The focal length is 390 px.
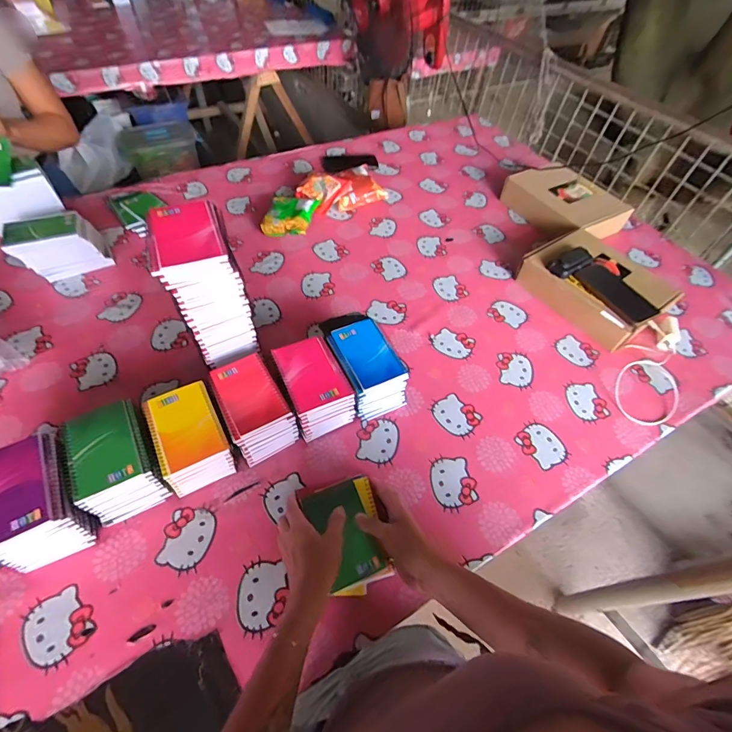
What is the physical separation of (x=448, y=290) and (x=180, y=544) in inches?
28.74

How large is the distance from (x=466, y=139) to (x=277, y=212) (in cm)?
81.5

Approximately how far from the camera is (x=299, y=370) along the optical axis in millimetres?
632

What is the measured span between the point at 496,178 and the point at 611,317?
2.289ft

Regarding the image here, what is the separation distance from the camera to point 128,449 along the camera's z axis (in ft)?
1.773

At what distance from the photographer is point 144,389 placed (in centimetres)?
70.5

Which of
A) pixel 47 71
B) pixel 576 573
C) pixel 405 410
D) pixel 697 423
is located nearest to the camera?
pixel 405 410

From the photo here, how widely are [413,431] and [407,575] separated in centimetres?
26.0

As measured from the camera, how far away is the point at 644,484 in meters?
1.554

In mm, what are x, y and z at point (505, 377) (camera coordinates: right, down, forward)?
(282, 22, 779)

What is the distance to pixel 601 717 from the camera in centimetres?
23.1

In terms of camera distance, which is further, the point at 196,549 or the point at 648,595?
the point at 648,595

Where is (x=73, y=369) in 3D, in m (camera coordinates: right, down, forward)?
(-0.549, 0.007, 0.725)

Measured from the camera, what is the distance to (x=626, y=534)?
1600 millimetres

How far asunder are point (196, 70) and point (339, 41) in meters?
0.761

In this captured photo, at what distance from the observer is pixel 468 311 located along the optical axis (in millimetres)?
878

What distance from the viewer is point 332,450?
660mm

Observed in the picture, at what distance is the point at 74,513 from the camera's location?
49.8 cm

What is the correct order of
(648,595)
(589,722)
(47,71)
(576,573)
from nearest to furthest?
(589,722)
(648,595)
(576,573)
(47,71)

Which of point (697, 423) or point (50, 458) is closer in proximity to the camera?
point (50, 458)

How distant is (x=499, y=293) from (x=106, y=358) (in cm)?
85.9

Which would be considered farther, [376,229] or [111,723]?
[376,229]

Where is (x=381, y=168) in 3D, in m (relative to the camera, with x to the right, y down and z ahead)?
(0.049, -0.631, 1.238)
